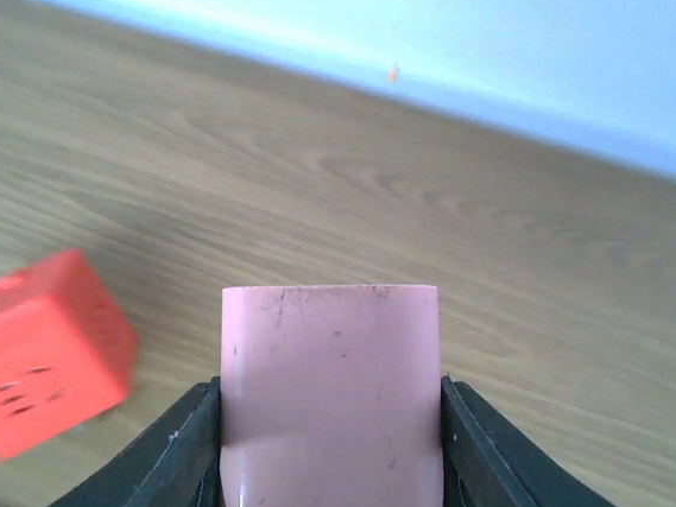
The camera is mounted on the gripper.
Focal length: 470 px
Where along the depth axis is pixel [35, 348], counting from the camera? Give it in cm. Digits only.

18.1

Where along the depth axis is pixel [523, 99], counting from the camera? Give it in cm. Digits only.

29.9

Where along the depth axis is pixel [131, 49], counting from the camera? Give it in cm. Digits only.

31.8

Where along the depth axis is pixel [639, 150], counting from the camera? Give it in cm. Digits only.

29.5

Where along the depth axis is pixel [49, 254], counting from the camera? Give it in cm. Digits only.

26.8

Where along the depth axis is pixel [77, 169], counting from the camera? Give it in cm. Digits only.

28.7

